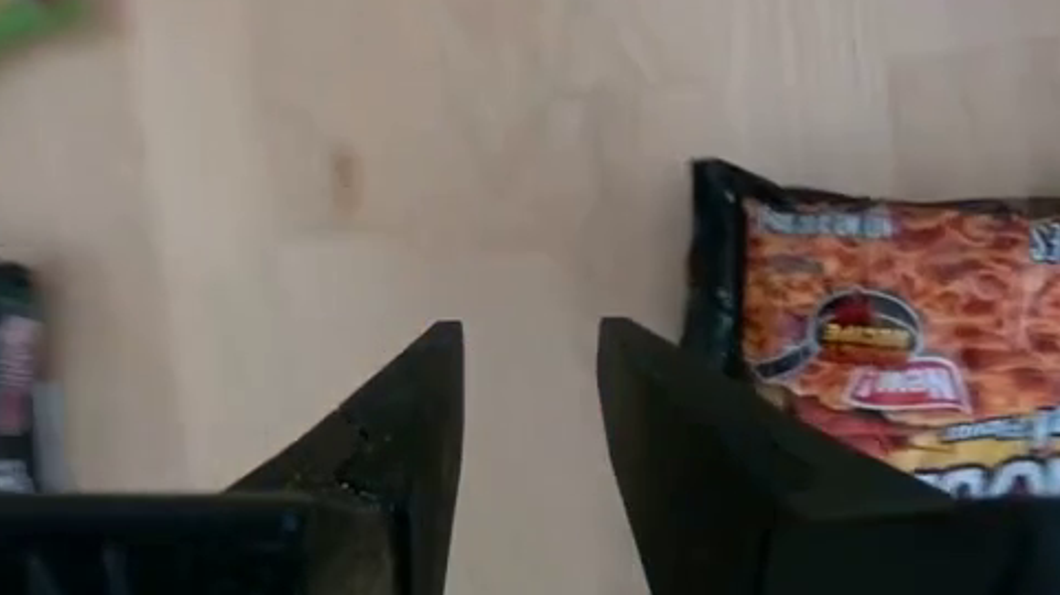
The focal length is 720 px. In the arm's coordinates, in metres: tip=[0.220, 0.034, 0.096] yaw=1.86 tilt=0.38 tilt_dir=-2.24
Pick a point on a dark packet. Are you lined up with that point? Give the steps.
Dark packet: pixel (944, 342)
Going straight down, the gripper lands at: (573, 275)
Error right in the picture ~ 0.088 m
Error up in the picture ~ -0.010 m
Picture right, in the arm's axes = (cos(yaw), sin(yaw)) = (cos(1.86), sin(1.86)) = (-0.285, 0.958)
Picture up, in the arm's axes = (-sin(yaw), cos(yaw)) = (-0.958, -0.285)
Move = error right * picture right + error up * picture up = 0.088 * (-0.285, 0.958) + (-0.010) * (-0.958, -0.285) = (-0.015, 0.087) m
Target = tip + move = (0.220, 0.034) + (-0.015, 0.087) = (0.205, 0.121) m
Length of the move = sqrt((-0.015)**2 + 0.087**2) = 0.088 m
Lined up (within 0.02 m)? 0.088 >= 0.02, so no
